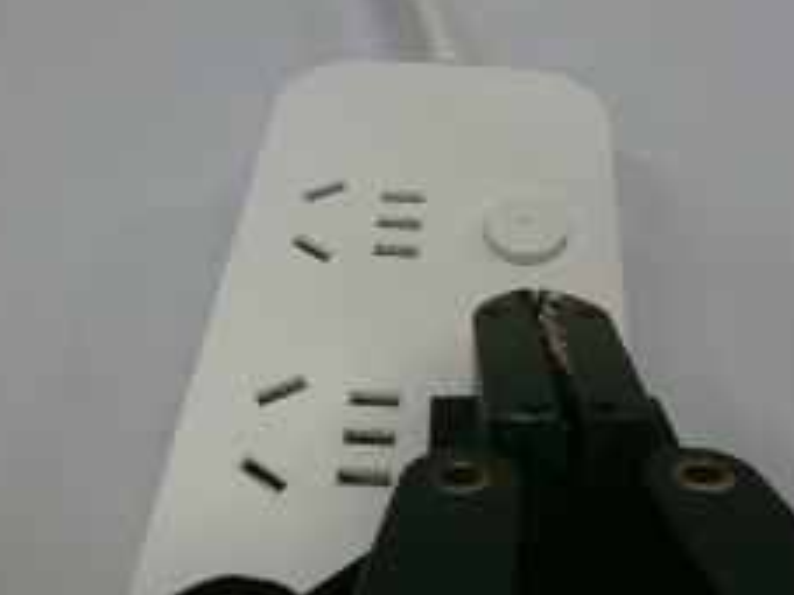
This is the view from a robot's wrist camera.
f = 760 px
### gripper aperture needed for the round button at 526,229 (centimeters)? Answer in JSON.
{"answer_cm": 1.5}

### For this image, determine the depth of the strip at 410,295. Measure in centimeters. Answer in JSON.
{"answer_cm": 12.4}

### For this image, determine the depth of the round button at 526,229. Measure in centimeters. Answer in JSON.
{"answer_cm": 13.1}

